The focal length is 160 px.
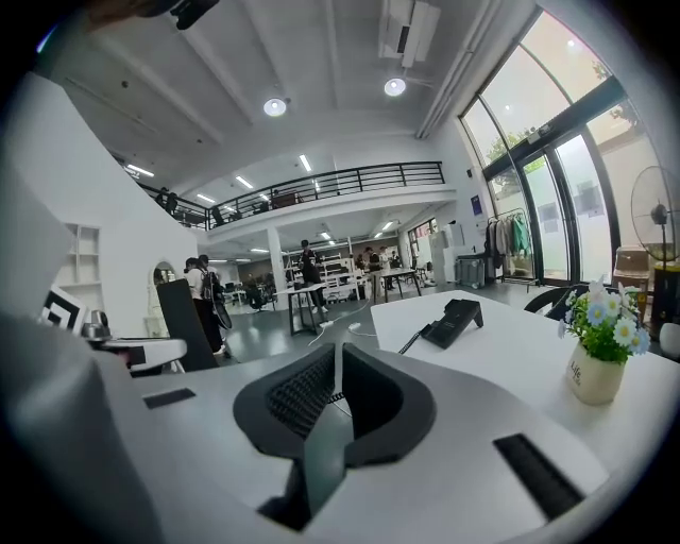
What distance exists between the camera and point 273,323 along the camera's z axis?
324.7 centimetres

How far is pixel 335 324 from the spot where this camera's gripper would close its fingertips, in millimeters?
2750

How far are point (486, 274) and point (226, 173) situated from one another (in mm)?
8173

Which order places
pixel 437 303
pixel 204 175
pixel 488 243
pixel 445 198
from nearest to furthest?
pixel 437 303 < pixel 488 243 < pixel 445 198 < pixel 204 175

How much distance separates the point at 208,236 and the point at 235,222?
4.023ft

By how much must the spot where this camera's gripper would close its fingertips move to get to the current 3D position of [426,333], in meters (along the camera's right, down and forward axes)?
(0.286, 0.167, 0.356)

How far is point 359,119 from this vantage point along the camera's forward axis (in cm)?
400.4

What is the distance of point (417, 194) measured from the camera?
386.0cm

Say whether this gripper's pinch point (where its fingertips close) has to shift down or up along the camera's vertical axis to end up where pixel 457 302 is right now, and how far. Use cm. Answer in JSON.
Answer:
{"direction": "down", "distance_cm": 7.4}

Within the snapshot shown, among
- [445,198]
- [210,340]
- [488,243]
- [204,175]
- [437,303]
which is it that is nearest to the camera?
[437,303]

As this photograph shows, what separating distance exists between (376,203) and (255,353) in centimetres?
404.4

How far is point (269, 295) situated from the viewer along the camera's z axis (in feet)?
16.787

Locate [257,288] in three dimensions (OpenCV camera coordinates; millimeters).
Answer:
(-2648, 746, 4810)

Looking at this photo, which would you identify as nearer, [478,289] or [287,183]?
[478,289]

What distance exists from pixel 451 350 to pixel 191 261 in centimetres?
286.7

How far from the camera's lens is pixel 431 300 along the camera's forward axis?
824 mm

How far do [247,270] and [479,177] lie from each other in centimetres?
817.4

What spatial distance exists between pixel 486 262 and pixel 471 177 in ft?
6.799

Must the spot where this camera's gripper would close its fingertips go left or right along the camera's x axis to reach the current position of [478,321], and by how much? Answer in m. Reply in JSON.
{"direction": "right", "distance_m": 0.457}

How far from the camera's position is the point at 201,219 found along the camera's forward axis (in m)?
4.378

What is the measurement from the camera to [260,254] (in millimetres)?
6001

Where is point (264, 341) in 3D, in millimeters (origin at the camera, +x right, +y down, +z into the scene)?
(-1221, 1225, 2301)

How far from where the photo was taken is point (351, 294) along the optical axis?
14.750 ft

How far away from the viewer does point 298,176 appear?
22.051ft

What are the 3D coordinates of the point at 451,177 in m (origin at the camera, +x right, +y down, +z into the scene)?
(3.154, -2.489, 3.727)

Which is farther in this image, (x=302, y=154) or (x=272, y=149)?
(x=302, y=154)
